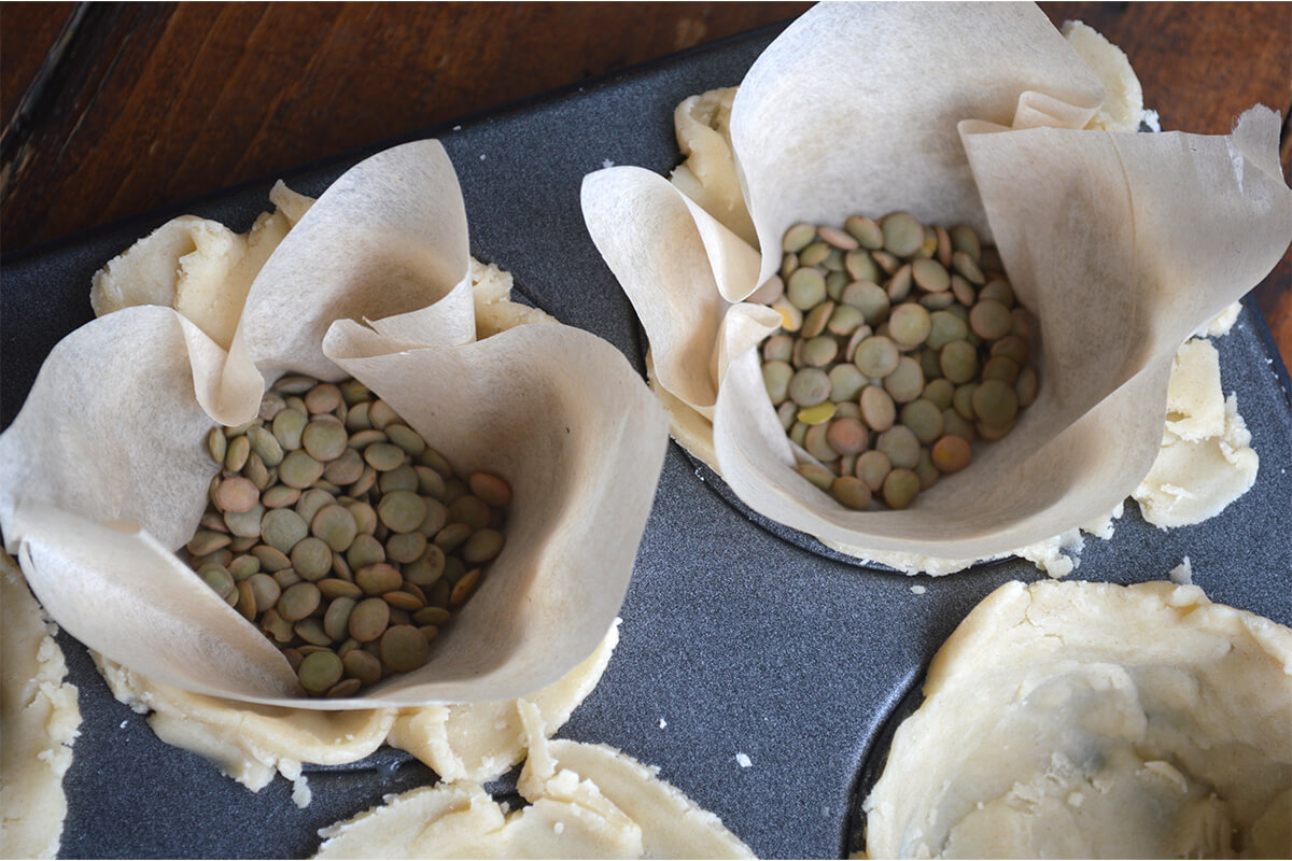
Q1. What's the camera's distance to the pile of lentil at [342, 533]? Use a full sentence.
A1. The pile of lentil at [342, 533] appears at a camera distance of 24.8 centimetres.

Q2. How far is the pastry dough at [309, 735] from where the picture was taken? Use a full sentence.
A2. The pastry dough at [309, 735] appears at a camera distance of 23.2 centimetres.

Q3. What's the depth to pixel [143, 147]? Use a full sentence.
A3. Pixel [143, 147] has a depth from the camera of 29.2 centimetres.

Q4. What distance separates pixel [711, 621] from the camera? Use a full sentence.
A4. The distance between the camera and pixel [711, 621] comes out to 25.4 centimetres.

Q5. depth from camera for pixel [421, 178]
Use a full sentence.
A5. The camera sees pixel [421, 178] at a depth of 23.9 centimetres.

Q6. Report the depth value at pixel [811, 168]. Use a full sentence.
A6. The camera sees pixel [811, 168] at a depth of 26.7 centimetres.

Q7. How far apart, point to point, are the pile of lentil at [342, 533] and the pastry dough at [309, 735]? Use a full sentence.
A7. The actual distance between the pile of lentil at [342, 533] and the pastry dough at [309, 735] is close to 3.0 centimetres.

